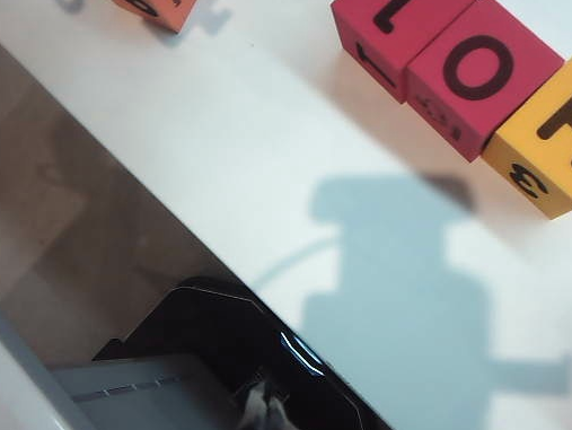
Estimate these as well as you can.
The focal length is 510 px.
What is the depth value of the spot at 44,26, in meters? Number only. 0.358
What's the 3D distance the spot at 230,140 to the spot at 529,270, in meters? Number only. 0.186
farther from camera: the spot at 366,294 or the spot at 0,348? spot at 0,348
